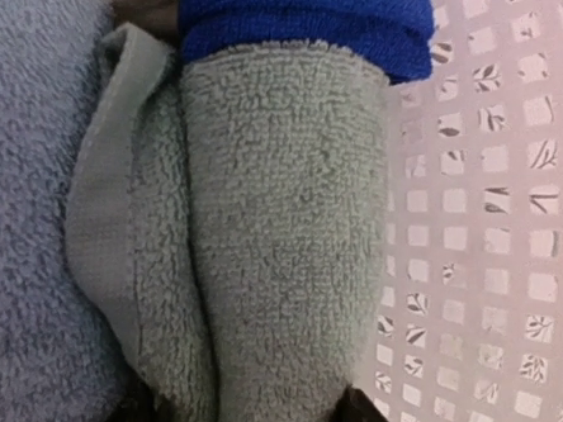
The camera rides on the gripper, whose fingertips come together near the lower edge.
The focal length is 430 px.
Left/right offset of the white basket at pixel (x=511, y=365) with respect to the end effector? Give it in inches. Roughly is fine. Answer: 5 inches to the right.
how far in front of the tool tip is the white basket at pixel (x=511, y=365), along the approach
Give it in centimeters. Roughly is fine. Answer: 6 centimeters.
